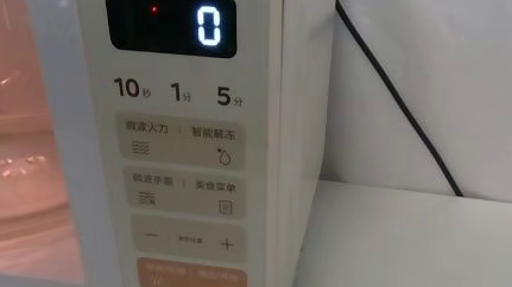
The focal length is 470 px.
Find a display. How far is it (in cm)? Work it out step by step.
Pixel: (150, 20)
Edges: (109, 18), (236, 27)
Apparent size = √((236 - 109)² + (27 - 18)²) = 127 px
Real size ≈ 5.2 cm
Depth = focal length × real size / apparent size = 470 × 5.2 / 127 = 19.2 cm
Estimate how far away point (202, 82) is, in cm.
19.3
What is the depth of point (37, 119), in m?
0.514
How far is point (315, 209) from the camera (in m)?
0.485
